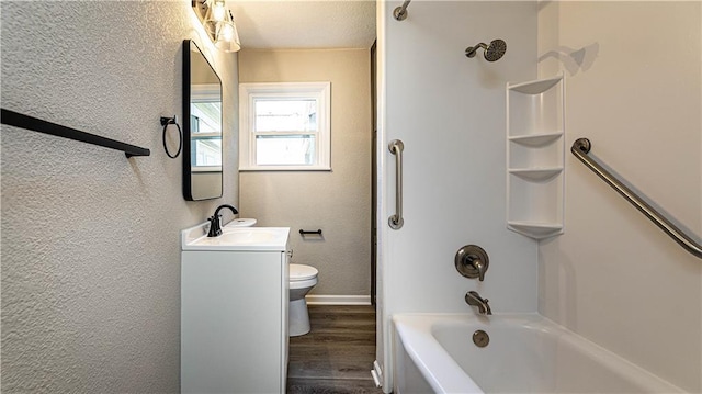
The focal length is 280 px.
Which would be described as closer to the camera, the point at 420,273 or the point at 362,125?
the point at 420,273

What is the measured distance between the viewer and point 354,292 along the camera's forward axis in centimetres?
275

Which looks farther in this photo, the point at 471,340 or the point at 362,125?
the point at 362,125

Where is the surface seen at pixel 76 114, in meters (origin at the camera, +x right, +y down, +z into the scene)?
(-0.70, -0.21, 0.72)

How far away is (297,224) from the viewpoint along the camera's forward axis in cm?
275

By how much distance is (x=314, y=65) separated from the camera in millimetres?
2729

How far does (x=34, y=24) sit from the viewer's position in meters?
0.61

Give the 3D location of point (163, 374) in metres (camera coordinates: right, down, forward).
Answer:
(-0.78, 0.74, 1.18)

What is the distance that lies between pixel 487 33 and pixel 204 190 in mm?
1732

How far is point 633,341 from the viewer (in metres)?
1.00

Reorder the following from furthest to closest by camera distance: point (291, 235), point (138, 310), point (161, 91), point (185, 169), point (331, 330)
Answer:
point (291, 235), point (331, 330), point (185, 169), point (161, 91), point (138, 310)

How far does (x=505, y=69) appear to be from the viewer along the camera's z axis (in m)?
1.42

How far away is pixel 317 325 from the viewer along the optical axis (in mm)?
2301

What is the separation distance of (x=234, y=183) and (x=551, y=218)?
2348mm

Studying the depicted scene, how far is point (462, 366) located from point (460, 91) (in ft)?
4.29

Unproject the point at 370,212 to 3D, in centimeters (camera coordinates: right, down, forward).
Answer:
(19, 15, 274)

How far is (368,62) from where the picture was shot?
2736 mm

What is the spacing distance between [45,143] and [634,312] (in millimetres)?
1806

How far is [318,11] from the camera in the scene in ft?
7.15

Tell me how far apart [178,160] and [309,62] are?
183 cm

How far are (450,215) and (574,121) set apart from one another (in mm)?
664

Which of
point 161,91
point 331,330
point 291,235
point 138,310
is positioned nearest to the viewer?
point 138,310

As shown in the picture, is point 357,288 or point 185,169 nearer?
point 185,169
